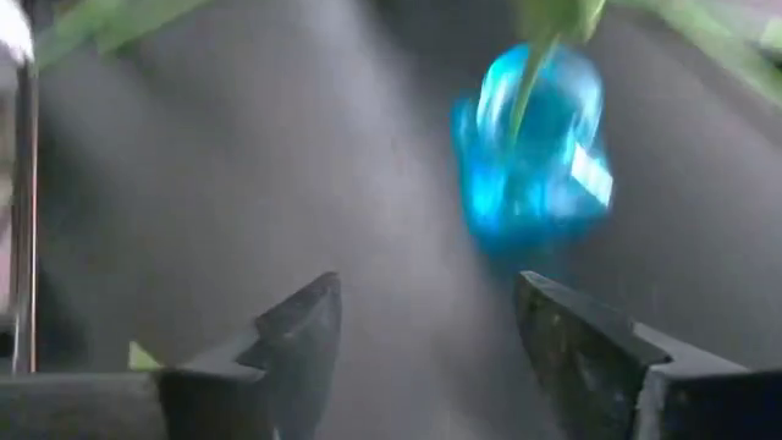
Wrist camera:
Query: How far ahead of the fingertips is the stem at <527, 84>, measured along the gripper's pointing direction (cm)? Format: JSON
Result: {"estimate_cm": 6.9}
Query: How much should the claw move across and up or down to aim at the stem at <527, 84> (cm)? Format: JSON Use signs: + is right and up.
Result: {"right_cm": 4.0, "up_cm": 5.1}
Query: My fingers vs the blue vase at <532, 154>: how far apart, left to right (cm)? Format: JSON Positive means right.
Result: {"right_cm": 4.4}
Query: Compute the distance along the gripper's forward axis from the finger tips to the blue vase at <532, 154>. In cm, please. Format: JSON
Result: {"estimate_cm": 6.5}
